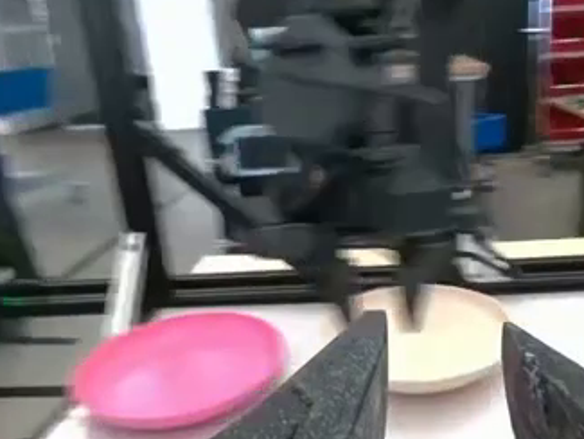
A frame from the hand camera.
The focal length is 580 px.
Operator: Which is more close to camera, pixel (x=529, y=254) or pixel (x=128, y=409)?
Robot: pixel (x=128, y=409)
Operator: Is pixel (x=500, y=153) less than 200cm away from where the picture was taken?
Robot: No
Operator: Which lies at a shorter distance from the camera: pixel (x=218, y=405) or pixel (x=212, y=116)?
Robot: pixel (x=218, y=405)
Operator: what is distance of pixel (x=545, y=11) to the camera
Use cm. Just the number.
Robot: 327.1
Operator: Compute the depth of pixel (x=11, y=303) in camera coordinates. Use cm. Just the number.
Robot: 78.4
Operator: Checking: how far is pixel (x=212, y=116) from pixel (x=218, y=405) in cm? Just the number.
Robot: 212.2
